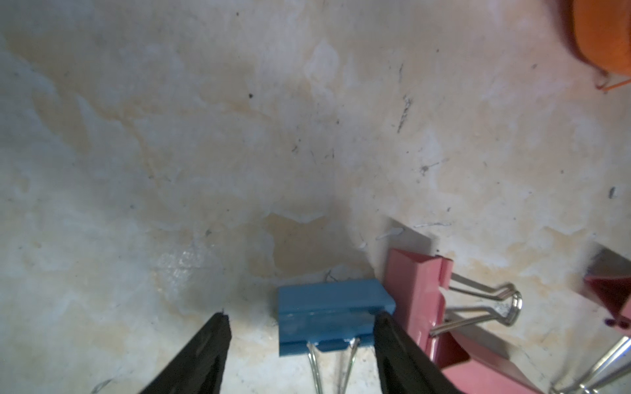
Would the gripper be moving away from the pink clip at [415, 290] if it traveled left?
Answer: Yes
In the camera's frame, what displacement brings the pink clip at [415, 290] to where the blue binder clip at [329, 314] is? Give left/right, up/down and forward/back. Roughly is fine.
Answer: Left 4 centimeters / down 1 centimeter / back 1 centimeter
